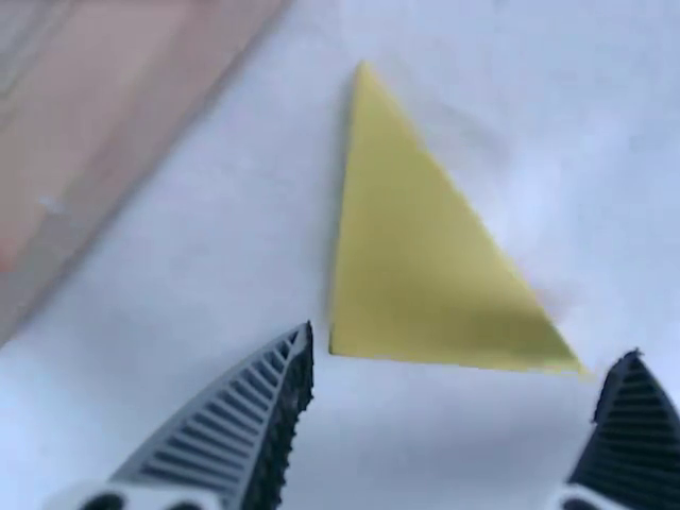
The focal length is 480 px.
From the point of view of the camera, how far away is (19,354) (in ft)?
0.427

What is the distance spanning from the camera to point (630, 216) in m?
0.122

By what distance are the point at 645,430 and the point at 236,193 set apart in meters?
0.097

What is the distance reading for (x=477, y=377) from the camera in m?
0.138

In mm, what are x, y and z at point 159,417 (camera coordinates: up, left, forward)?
(-46, 52, 139)

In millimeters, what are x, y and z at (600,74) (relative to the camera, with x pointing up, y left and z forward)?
(41, -59, 110)

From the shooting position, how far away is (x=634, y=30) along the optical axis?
0.106m

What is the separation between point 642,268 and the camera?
0.416 feet

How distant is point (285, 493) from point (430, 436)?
4.9cm

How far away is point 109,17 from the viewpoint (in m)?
0.101

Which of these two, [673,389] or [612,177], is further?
[673,389]

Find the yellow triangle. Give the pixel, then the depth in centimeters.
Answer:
(425,276), 11.8 centimeters

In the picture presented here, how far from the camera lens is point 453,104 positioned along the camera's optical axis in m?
0.111

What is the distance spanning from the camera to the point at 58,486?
5.79 inches

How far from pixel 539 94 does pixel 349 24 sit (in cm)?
4.6

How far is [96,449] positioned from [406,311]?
101 mm

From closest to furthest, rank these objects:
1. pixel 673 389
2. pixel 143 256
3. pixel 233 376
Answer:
pixel 233 376
pixel 143 256
pixel 673 389

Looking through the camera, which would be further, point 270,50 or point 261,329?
point 261,329
